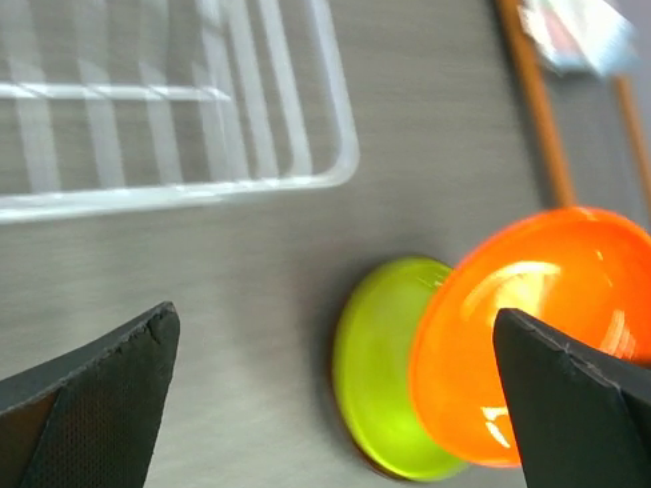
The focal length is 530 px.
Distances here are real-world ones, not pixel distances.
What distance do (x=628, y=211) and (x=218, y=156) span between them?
0.488 m

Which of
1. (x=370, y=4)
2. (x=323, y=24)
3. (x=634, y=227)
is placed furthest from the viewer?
(x=370, y=4)

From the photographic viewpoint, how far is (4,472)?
0.074 m

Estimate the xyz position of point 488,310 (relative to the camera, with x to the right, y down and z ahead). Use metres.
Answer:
(0.087, 0.035, 0.274)

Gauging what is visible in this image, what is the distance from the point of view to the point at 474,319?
27.1cm

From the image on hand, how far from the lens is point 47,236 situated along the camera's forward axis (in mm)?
277

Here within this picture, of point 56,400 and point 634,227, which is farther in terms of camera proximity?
point 634,227

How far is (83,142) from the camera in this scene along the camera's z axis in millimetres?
294

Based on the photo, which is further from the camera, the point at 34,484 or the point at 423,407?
the point at 423,407

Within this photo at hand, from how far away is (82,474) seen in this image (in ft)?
0.312

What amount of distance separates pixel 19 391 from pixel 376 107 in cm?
36.0

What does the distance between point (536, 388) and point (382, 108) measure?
1.078 feet

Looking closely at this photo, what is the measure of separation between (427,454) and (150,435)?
27.5cm

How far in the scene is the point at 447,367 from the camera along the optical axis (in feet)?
0.875

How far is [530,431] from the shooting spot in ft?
0.394

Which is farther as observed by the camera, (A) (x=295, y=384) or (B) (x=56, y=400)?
(A) (x=295, y=384)

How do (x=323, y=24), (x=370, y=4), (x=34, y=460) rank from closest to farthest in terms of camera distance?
(x=34, y=460) → (x=323, y=24) → (x=370, y=4)

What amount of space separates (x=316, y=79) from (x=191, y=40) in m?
0.092

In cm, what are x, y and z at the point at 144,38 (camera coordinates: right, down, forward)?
(-10.8, -12.4, 32.2)

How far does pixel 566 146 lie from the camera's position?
1.763 feet

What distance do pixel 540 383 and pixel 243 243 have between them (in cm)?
24.3

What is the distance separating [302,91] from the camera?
376 millimetres

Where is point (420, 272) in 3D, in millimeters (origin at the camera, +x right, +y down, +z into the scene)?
(69, 21, 376)
